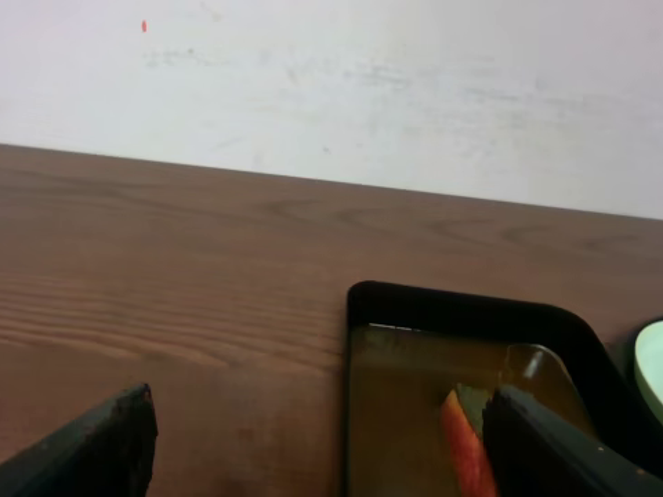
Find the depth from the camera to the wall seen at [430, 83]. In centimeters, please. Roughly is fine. 54 centimeters
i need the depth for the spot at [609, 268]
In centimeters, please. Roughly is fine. 51 centimeters
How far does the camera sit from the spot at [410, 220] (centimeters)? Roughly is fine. 54 centimeters
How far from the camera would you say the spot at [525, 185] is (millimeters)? 617 millimeters
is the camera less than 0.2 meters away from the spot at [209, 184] no
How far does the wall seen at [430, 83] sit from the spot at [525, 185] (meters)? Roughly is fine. 0.20 meters
